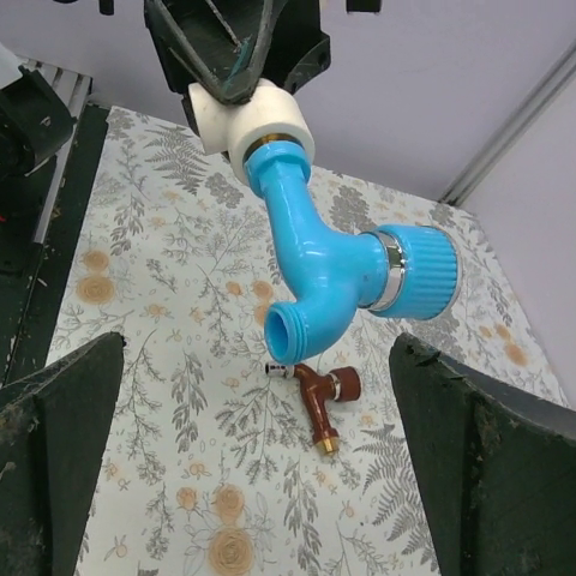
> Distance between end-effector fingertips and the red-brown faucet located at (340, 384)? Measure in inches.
approx 15.0 inches
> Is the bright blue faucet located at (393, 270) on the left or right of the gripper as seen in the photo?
Looks like right.
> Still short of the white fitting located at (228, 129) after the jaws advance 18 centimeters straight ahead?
No
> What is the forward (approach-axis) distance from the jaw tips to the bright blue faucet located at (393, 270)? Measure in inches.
Around 1.2 inches forward.
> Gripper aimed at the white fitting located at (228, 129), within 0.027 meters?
Yes
